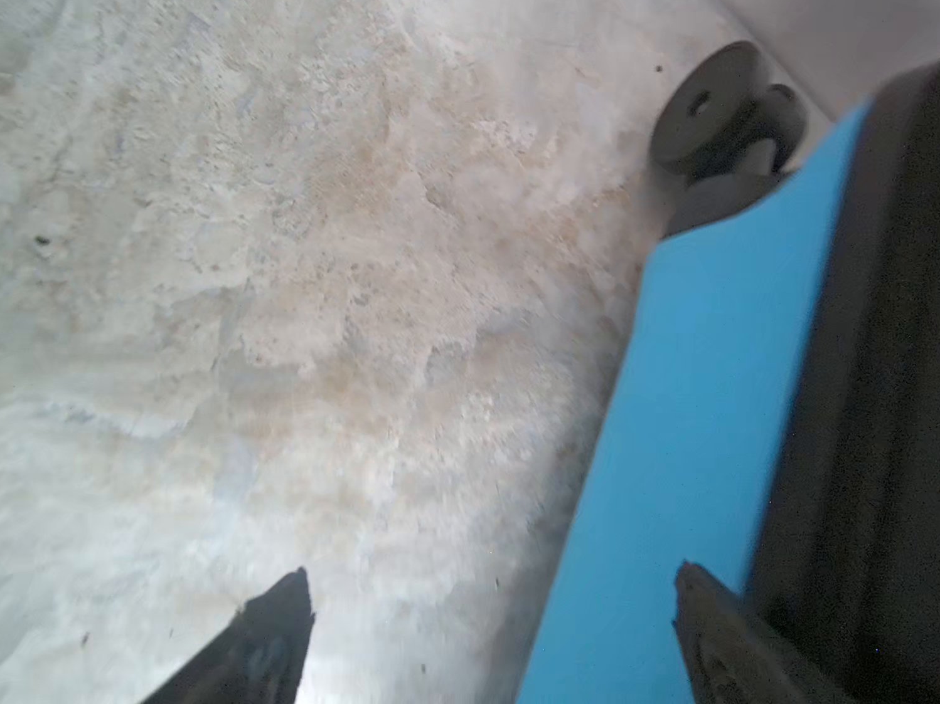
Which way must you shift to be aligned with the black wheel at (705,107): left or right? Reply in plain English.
The black wheel at (705,107)? right.
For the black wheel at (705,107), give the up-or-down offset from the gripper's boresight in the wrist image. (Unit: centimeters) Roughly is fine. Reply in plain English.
Just 9 cm up.
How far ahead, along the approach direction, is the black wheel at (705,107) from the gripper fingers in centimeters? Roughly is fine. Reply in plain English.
The black wheel at (705,107) is 16 cm ahead.
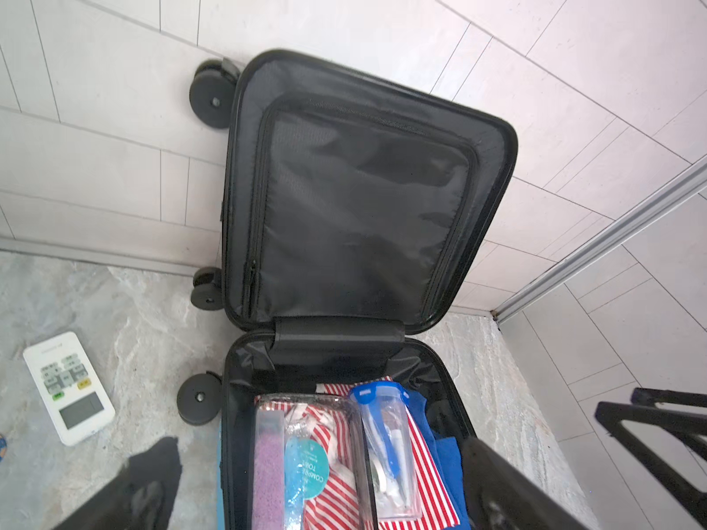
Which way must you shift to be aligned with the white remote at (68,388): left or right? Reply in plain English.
The white remote at (68,388)? left.
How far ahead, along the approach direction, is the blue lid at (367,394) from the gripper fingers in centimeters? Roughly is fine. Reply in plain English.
The blue lid at (367,394) is 26 cm ahead.
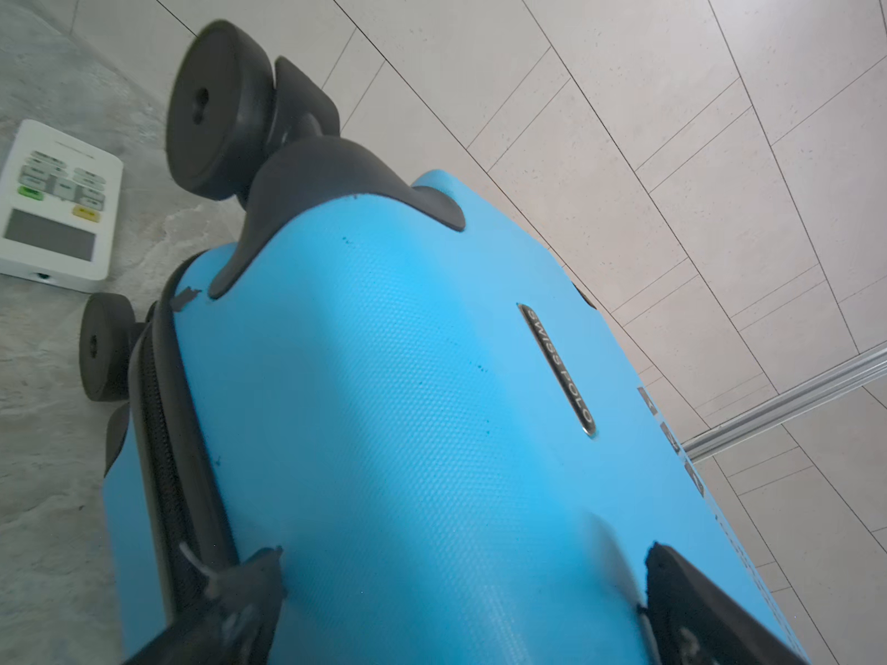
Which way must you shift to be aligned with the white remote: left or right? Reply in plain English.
The white remote? left.
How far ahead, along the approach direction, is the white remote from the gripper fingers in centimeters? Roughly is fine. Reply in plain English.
The white remote is 21 cm ahead.
